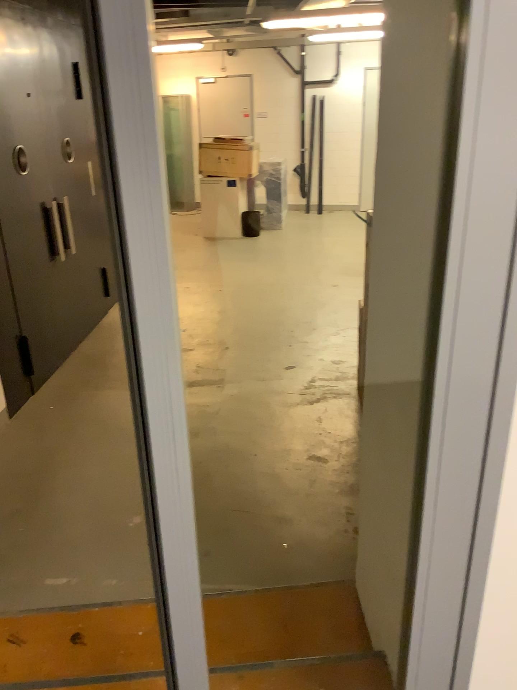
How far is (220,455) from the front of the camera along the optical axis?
329 centimetres

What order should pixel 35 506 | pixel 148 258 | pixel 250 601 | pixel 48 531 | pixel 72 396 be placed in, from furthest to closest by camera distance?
pixel 72 396 > pixel 35 506 > pixel 48 531 > pixel 250 601 > pixel 148 258

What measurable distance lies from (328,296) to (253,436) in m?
0.97

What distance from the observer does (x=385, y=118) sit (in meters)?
1.37

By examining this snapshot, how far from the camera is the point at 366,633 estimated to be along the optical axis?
1.94 m

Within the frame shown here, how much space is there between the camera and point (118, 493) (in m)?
2.97

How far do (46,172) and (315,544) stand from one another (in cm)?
320

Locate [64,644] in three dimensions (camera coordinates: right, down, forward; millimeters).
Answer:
(-648, 1030, 1926)

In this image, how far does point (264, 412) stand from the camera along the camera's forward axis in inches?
146

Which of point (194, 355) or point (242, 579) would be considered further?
point (242, 579)

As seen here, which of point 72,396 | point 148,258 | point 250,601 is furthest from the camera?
point 72,396

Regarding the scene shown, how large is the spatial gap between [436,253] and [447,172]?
0.12 meters

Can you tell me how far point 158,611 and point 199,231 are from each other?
3.71 ft

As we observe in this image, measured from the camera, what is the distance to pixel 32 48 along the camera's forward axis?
3.81m

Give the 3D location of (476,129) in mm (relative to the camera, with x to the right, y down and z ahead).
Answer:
(288, -273, 753)

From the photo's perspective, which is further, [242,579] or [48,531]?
[48,531]

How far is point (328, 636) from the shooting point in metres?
1.94

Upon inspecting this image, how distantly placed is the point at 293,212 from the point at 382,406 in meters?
1.65

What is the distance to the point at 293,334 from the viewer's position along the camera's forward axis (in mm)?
3258

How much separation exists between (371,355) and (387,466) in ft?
0.98

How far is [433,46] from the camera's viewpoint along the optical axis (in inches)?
45.4

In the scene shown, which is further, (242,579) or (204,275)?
(242,579)

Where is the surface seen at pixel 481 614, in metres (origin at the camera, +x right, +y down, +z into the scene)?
(0.43, 0.53, 1.10)
